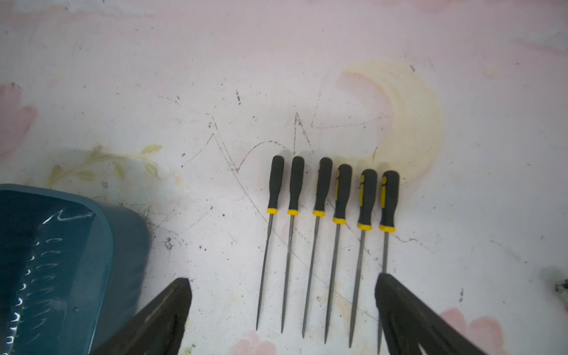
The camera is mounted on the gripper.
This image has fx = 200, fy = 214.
The surface at (63, 182) or the surface at (138, 243), which one's closer?
A) the surface at (63, 182)
B) the surface at (138, 243)
Answer: B
The surface at (322, 223) or the surface at (314, 38), which one's closer?
A) the surface at (322, 223)
B) the surface at (314, 38)
Answer: A
The surface at (500, 308) or the surface at (504, 57), which one's closer?
A) the surface at (500, 308)
B) the surface at (504, 57)
Answer: A
distance from the surface at (504, 57) to the surface at (63, 182)?
A) 57.9 centimetres
B) 110.6 centimetres
C) 30.3 centimetres
Answer: A
